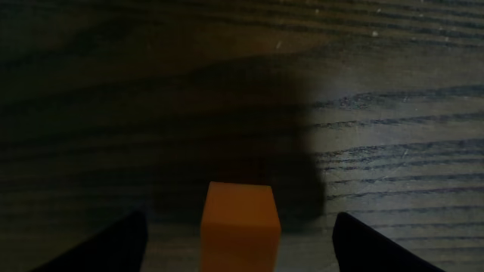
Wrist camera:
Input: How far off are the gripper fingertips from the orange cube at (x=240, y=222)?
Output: Distance is 0.9 in.
